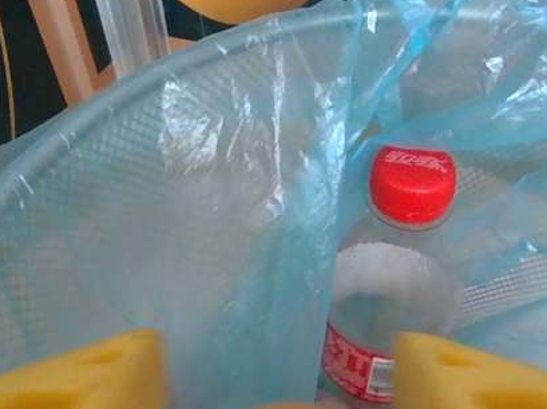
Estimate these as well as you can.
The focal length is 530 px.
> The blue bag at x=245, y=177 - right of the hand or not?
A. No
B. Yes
A
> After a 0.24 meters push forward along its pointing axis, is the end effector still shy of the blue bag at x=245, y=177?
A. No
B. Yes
A
